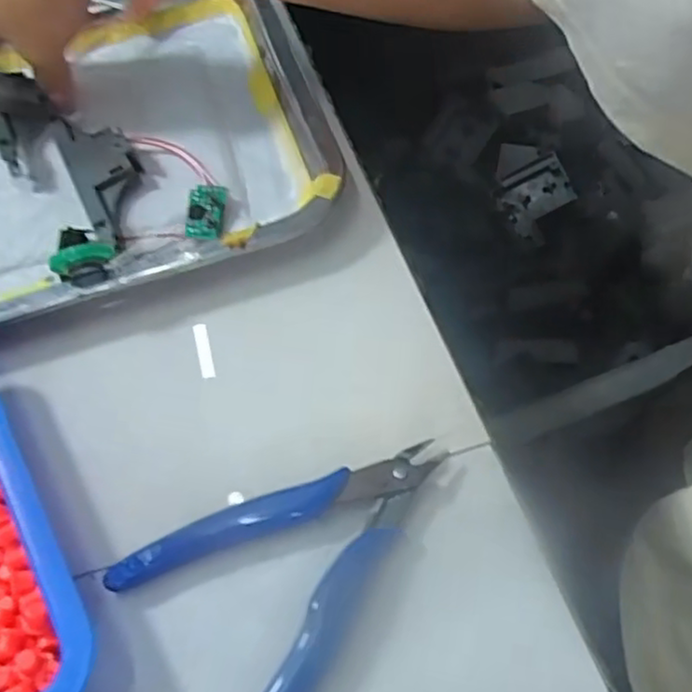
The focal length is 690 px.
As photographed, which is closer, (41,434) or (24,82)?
(41,434)

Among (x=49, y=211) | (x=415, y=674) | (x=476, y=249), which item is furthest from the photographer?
(x=476, y=249)

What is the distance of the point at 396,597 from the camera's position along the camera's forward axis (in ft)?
0.756

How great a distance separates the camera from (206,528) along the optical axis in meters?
0.245

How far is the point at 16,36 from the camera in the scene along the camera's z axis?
0.356 meters

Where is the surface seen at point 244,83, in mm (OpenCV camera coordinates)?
(-60, -155, 408)

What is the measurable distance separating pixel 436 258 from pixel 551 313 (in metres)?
0.123

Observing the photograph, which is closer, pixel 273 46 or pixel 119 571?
pixel 119 571

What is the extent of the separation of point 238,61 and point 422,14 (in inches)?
5.57

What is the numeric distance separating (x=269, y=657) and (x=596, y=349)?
0.468 meters

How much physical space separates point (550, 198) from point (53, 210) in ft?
1.739

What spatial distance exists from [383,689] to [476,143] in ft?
2.055

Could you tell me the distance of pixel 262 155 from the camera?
0.372m

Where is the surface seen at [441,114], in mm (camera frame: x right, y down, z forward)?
(101, -245, 728)

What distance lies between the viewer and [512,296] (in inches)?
26.50

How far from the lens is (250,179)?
0.361 meters

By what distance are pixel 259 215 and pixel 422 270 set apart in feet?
1.164

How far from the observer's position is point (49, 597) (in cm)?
22.6

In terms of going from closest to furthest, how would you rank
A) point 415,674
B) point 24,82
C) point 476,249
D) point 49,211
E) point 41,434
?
1. point 415,674
2. point 41,434
3. point 49,211
4. point 24,82
5. point 476,249

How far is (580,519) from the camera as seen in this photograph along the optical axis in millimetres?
444

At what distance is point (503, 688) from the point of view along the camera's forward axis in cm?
21.5

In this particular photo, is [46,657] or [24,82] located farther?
[24,82]

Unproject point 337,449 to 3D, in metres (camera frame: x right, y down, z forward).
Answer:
(-0.004, 0.042, 0.279)
